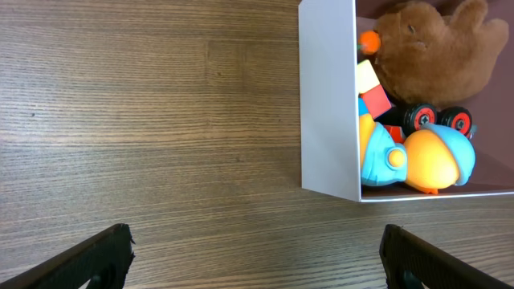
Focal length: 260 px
fingertips to the wheel at (455,119), forward component along the gripper's pointing direction only?
A) 30.5 centimeters B) 15.0 centimeters C) 10.5 centimeters D) 21.4 centimeters
B) 15.0 centimeters
Robot, is the plush under 9.6 centimeters from your finger tips?
A) Yes B) No
B) No
how far is the wheel at (455,119) off the gripper centerline, left or right?
A) right: 17.9 centimeters B) left: 17.9 centimeters
A) right: 17.9 centimeters
Quick one: fingertip distance to the box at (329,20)?
A) 39.0 centimeters B) 18.5 centimeters
B) 18.5 centimeters
